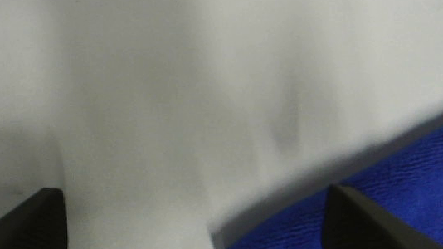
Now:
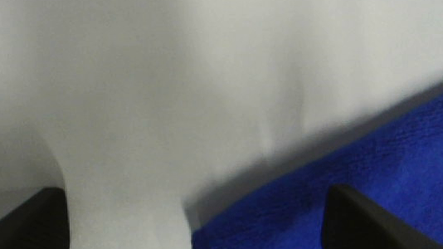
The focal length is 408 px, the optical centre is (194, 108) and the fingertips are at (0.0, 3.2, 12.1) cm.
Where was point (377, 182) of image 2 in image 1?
[393, 206]
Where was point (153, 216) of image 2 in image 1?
[179, 237]
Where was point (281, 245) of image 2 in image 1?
out of view
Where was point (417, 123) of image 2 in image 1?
[430, 148]
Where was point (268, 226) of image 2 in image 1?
out of view
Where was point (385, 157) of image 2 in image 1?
[400, 182]
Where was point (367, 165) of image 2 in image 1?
[382, 190]
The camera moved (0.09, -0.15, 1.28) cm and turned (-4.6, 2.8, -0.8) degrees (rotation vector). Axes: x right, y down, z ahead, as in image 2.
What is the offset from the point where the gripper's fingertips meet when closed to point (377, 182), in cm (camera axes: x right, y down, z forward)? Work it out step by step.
Match in image 1: (393, 206)
Lens distortion: small
Corrected for the turn = (393, 206) rotated by (4.6, -2.8, 0.8) degrees = (365, 173)
Disparity in x = 365 - 377 = -12 px
Pixels from centre = 365 - 194 = 171 px
Depth = (focal length × move right - pixels from centre × move ahead) / disparity = (408 × 0.09 - 171 × 1.28) / (-12) = (36.72 - 218.88) / (-12) = -182.16 / (-12) = 15.2 cm
Right of the camera = (x - centre x) × depth / focal length = (377 - 194) × 15.2 / 408 = 6.8 cm
Down from the camera = (y - centre y) × depth / focal length = (182 - 108) × 15.2 / 408 = 2.8 cm
From the fingertips = (right, down, depth) - fingertips = (6.8, 2.8, 15.2) - (0.0, 3.2, 12.1) = (6.8, -0.4, 3.1) cm
Between the fingers? no
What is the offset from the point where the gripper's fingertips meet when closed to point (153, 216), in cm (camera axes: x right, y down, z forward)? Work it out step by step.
Match in image 1: (179, 237)
Lens distortion: small
Corrected for the turn = (179, 237) rotated by (4.6, -2.8, 0.8) degrees = (158, 202)
Disparity in y = 202 - 216 = -14 px
Pixels from centre = 202 - 108 = 94 px
Depth = (focal length × move down - pixels from centre × move ahead) / disparity = (408 × (-0.15) - 94 × 1.28) / (-14) = (-61.2 - 120.32) / (-14) = -181.52 / (-14) = 13.0 cm
Right of the camera = (x - centre x) × depth / focal length = (153 - 194) × 13.0 / 408 = -1.3 cm
Down from the camera = (y - centre y) × depth / focal length = (216 - 108) × 13.0 / 408 = 3.4 cm
From the fingertips = (right, down, depth) - fingertips = (-1.3, 3.4, 13.0) - (0.0, 3.2, 12.1) = (-1.3, 0.2, 0.9) cm
Between the fingers? maybe
